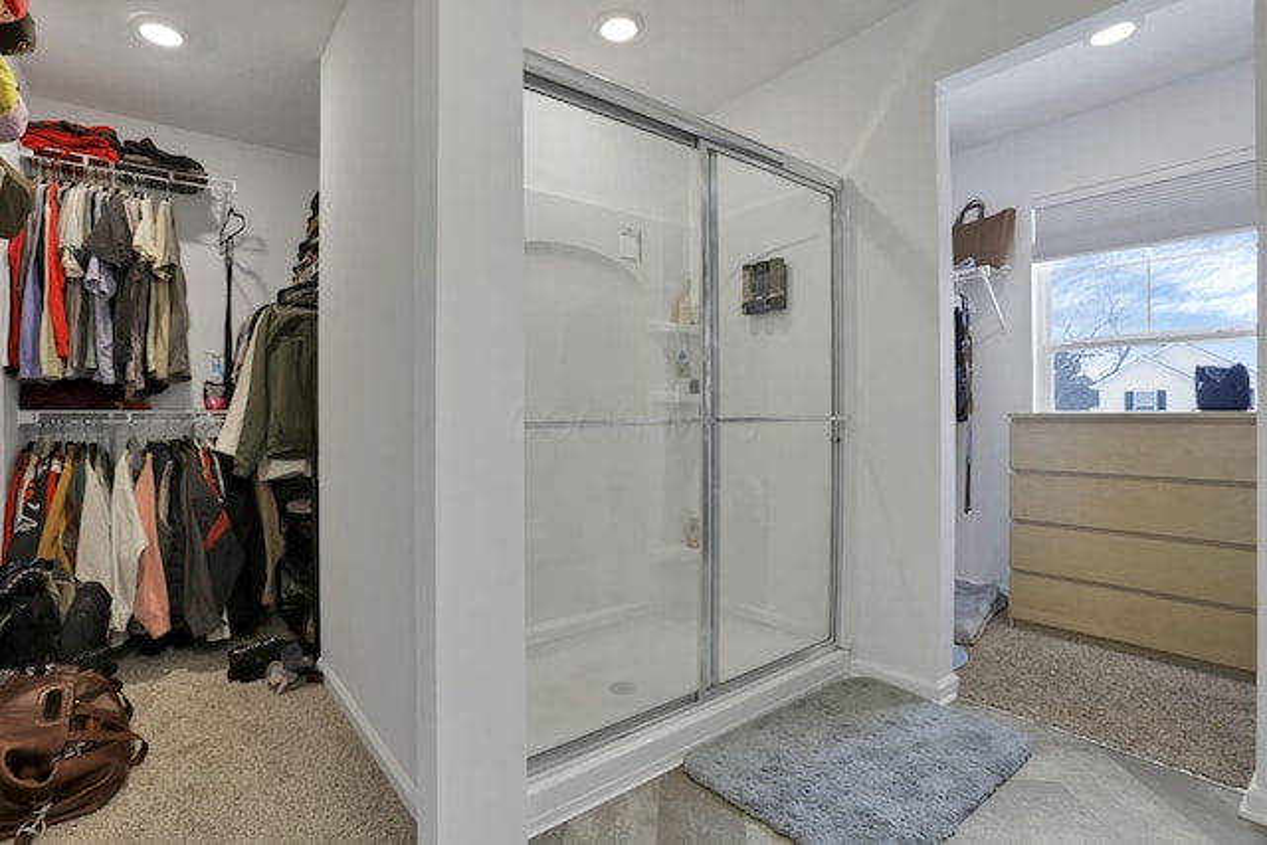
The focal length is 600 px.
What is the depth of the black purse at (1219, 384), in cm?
247.9
